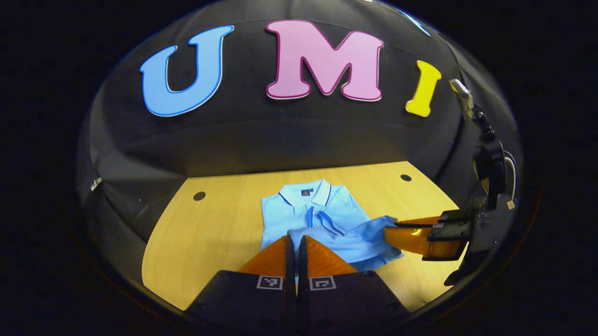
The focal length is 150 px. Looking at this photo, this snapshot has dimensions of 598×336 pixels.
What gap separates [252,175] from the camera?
57.3 centimetres

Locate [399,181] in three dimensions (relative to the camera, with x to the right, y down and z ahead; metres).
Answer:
(0.417, 0.044, 0.505)

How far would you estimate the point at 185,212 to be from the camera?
0.388 metres

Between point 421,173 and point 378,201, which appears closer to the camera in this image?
point 378,201

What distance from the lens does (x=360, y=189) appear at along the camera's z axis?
482 millimetres

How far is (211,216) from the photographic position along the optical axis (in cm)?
38.5

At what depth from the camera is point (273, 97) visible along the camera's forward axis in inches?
13.52

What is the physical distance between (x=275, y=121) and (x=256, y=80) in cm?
14.9

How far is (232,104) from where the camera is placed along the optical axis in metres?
0.339

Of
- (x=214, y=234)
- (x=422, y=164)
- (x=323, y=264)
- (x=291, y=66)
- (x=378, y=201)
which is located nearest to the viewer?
(x=323, y=264)

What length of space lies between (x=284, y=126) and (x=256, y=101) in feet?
0.391

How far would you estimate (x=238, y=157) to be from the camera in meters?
0.496

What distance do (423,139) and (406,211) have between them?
0.423m

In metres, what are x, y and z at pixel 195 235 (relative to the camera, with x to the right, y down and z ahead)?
(-0.290, 0.206, 0.316)

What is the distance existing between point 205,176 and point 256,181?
9.73 inches

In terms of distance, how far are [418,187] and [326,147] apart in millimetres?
429

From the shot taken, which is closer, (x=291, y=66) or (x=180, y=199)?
(x=291, y=66)

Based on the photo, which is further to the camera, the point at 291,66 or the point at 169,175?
the point at 169,175

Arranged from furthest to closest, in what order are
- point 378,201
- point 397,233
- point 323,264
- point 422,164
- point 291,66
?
1. point 422,164
2. point 378,201
3. point 291,66
4. point 397,233
5. point 323,264

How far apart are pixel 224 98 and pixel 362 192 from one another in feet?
1.746

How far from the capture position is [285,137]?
0.455 metres

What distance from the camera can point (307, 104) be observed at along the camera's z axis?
0.373m

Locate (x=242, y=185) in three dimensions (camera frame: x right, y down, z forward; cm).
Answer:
(-20.1, 5.7, 52.2)
